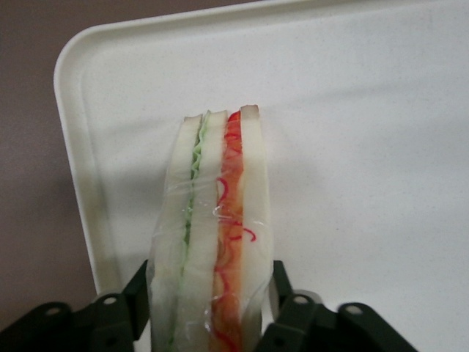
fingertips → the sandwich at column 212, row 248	5.0 cm
